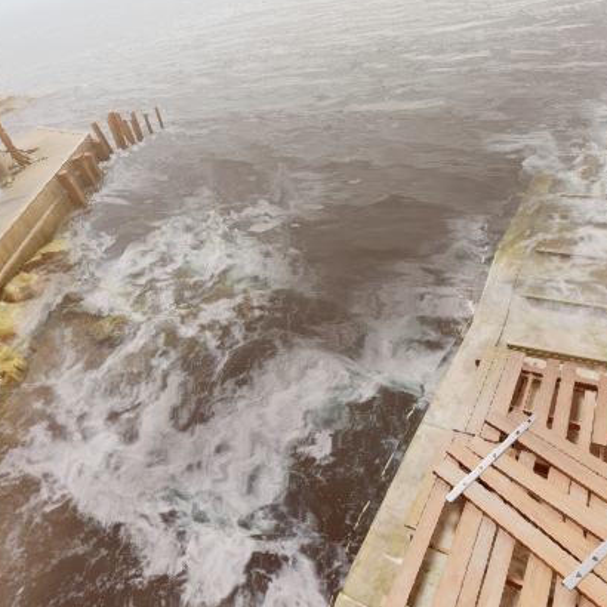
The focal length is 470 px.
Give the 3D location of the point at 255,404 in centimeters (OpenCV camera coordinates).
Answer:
(-99, 210, 1002)

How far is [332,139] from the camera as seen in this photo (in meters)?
21.1

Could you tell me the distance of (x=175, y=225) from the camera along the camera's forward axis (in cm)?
1812

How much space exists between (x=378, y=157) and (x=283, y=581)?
15.4 m

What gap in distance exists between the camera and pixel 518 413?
6.89 m

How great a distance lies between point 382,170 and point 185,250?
7.80 m

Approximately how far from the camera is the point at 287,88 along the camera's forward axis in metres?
29.6

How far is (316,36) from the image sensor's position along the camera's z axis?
40.5 meters

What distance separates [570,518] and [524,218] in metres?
8.20

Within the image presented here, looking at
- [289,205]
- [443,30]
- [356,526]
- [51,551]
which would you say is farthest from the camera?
[443,30]

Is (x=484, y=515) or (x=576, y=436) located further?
(x=576, y=436)

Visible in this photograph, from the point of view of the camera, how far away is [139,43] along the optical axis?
63485 mm

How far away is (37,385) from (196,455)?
4700 mm

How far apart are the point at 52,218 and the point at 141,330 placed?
8239 mm

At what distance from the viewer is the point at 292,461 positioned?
28.9 ft

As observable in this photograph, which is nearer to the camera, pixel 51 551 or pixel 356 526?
pixel 356 526

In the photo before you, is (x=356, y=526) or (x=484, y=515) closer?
(x=484, y=515)

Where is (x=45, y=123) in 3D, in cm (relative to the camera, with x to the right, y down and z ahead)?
(-2028, -1423, 3761)

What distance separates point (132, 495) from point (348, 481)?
4034 mm

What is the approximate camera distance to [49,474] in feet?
31.3

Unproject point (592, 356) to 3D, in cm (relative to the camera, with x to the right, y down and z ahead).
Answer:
(487, 87, 782)

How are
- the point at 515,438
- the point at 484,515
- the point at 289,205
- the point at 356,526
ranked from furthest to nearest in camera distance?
1. the point at 289,205
2. the point at 356,526
3. the point at 515,438
4. the point at 484,515

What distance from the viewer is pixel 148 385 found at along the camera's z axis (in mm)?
10911
